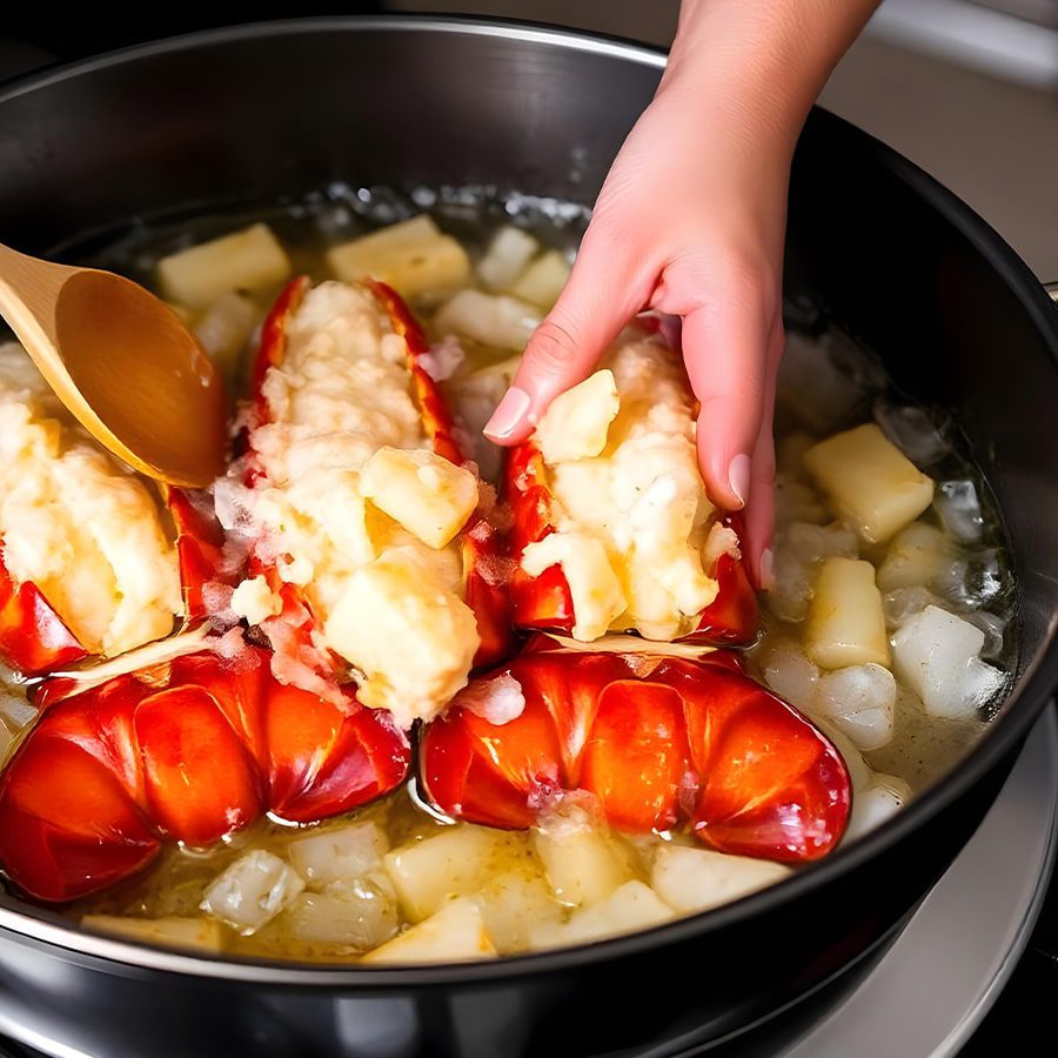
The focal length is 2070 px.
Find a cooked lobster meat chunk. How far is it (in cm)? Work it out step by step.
Position in the image: (359, 508)
Opposite edges: (303, 280), (406, 724)
Size in pixels = √((406 − 303)² + (724 − 280)²) = 456 px
True size ≈ 11.9 cm
Depth = focal length × true size / size in pixels = 2070 × 11.9 / 456 = 54.0 cm
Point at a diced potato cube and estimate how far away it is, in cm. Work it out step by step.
Position in the image: (404, 259)
Opposite edges: (327, 254), (468, 261)
Size in pixels = √((468 − 327)² + (261 − 254)²) = 141 px
True size ≈ 4.6 cm
Depth = focal length × true size / size in pixels = 2070 × 4.6 / 141 = 67.5 cm
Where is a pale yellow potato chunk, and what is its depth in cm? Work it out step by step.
Position in the image: (160, 930)
Opposite edges: (81, 922), (222, 937)
Size in pixels = √((222 − 81)² + (937 − 922)²) = 142 px
True size ≈ 3.4 cm
Depth = focal length × true size / size in pixels = 2070 × 3.4 / 142 = 49.6 cm
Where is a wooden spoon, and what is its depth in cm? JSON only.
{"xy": [88, 340], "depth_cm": 57.5}
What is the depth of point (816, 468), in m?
0.61
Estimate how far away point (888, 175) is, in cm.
59.6
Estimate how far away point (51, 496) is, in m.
0.56
